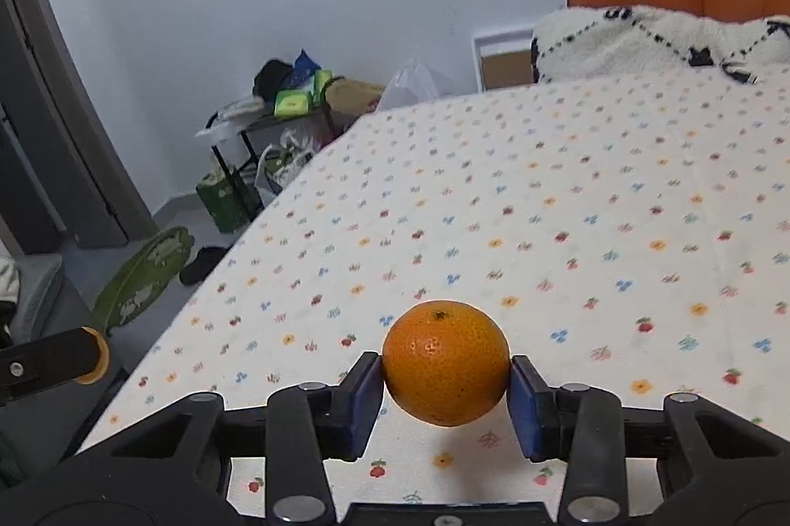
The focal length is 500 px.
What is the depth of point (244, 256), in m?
0.347
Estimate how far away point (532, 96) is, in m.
0.450
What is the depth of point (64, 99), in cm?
189.1
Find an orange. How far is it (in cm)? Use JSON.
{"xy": [442, 353], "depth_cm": 12.5}
